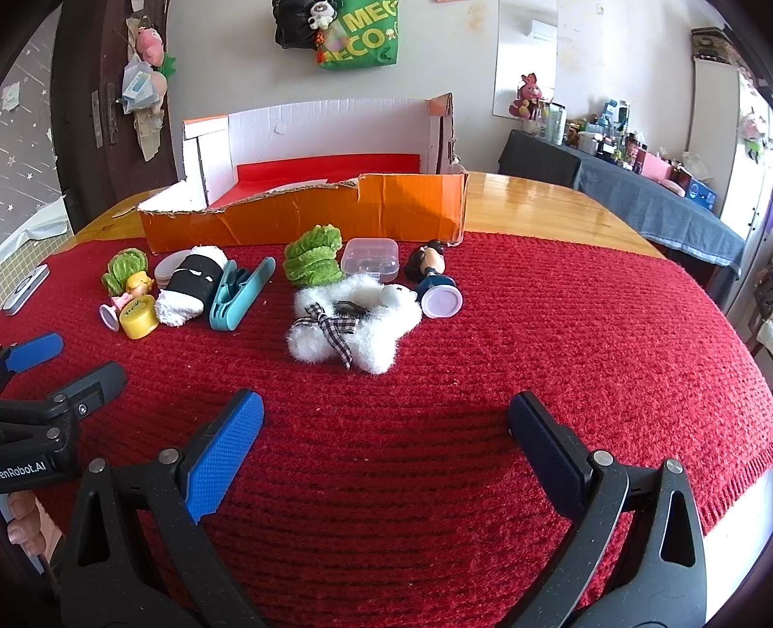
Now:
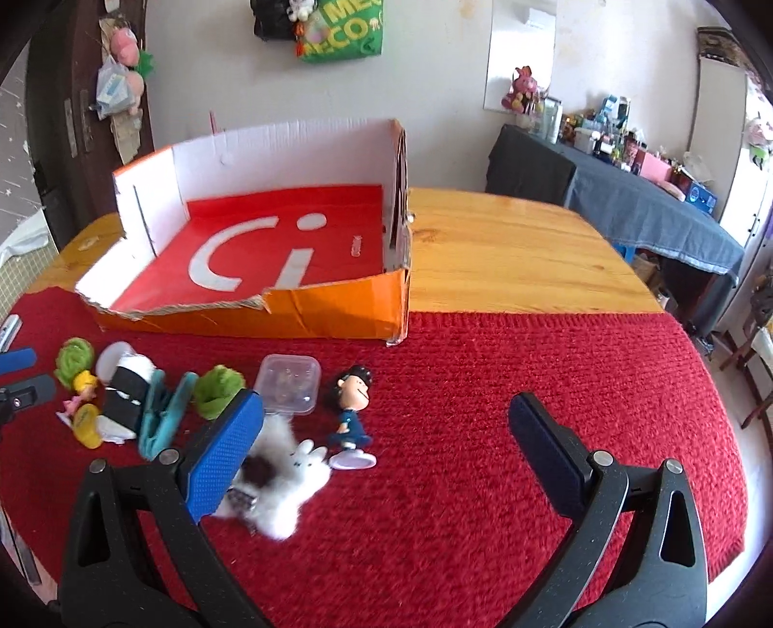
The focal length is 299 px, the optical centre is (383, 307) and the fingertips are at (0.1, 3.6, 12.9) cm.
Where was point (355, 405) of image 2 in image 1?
[436, 265]
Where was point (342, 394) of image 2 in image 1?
[424, 257]
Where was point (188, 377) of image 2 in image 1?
[268, 260]
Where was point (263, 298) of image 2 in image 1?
[358, 181]
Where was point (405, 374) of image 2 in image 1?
[467, 262]
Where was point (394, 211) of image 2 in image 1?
[436, 166]
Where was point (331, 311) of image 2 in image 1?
[408, 204]
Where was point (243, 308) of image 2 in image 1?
[340, 189]
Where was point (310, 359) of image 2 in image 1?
[389, 242]
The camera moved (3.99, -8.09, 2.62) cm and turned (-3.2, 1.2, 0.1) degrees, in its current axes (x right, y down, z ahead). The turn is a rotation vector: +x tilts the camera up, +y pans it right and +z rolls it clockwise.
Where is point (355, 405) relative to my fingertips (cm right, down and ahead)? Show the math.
In image 1: (436, 265)
Lens distortion: small
Without the rotation = (436, 265) rotated by (3.2, -1.2, -0.1) degrees = (430, 248)
Parallax in y = 248 - 405 = -157 px
Pixels from centre = 248 - 307 = -59 px
Depth = (focal length * move down - pixels from centre * move ahead) / parallax = (299 * (-8.09) - (-59) * 2.62) / (-157) = (-2418.91 - (-154.58)) / (-157) = -2264.33 / (-157) = 14.4 cm
Right of the camera ~ -1.4 cm
Down from the camera ~ 4.9 cm
From the fingertips = (right, down, depth) - fingertips = (-1.4, 4.9, 14.4) - (0.1, 3.6, 12.9) = (-1.5, 1.3, 1.5) cm
Is that point where the fingertips would close? maybe
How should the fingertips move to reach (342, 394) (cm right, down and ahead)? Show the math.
In image 1: (424, 257)
Lens distortion: small
Without the rotation = (424, 257) rotated by (3.2, -1.2, -0.1) degrees = (418, 240)
Parallax in y = 240 - 394 = -154 px
Pixels from centre = 240 - 307 = -67 px
Depth = (focal length * move down - pixels from centre * move ahead) / parallax = (299 * (-8.09) - (-67) * 2.62) / (-154) = (-2418.91 - (-175.54)) / (-154) = -2243.37 / (-154) = 14.6 cm
Right of the camera ~ -2.1 cm
Down from the camera ~ 4.4 cm
From the fingertips = (right, down, depth) - fingertips = (-2.1, 4.4, 14.6) - (0.1, 3.6, 12.9) = (-2.2, 0.8, 1.7) cm
Is that point where the fingertips would close? maybe
